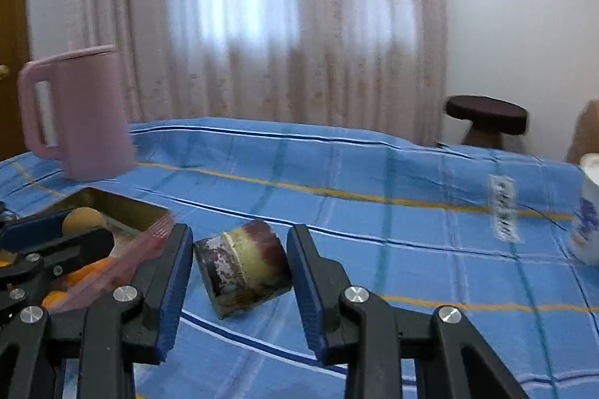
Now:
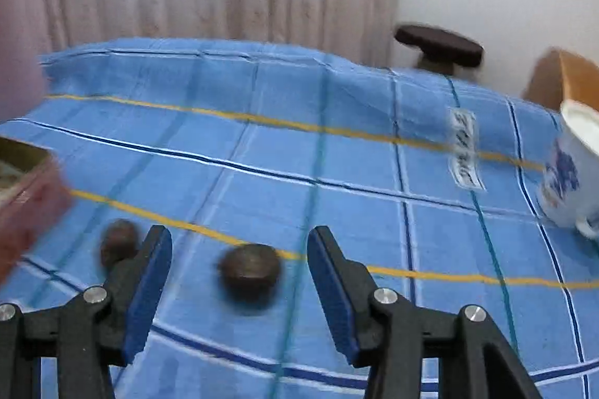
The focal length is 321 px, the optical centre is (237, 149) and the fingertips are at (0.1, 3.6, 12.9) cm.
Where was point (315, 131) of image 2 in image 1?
[382, 202]
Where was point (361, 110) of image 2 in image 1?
[419, 183]
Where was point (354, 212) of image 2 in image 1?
[416, 264]
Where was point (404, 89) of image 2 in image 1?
[453, 162]
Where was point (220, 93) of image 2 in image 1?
[303, 170]
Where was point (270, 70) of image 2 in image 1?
[343, 151]
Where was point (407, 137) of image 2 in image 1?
[456, 203]
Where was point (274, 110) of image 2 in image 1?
[348, 185]
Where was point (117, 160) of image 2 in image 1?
[217, 222]
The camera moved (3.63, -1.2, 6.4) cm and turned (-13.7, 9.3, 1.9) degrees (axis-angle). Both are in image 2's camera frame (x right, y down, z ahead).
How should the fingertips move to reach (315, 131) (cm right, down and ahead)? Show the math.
In image 1: (382, 202)
Lens distortion: too large to triangulate
Depth by eye ~ 32.2 cm
Right of the camera ~ 8.0 cm
Down from the camera ~ -1.9 cm
Offset = (right, down, depth) - fingertips = (8.0, -1.9, 32.2) - (0.1, 3.6, 12.9) = (7.9, -5.5, 19.3) cm
Between the fingers? no
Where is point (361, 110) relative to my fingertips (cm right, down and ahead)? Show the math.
In image 1: (419, 183)
Lens distortion: too large to triangulate
Depth by eye ~ 31.4 cm
Right of the camera ~ 12.9 cm
Down from the camera ~ -4.1 cm
Offset = (right, down, depth) - fingertips = (12.9, -4.1, 31.4) - (0.1, 3.6, 12.9) = (12.8, -7.7, 18.5) cm
Between the fingers? no
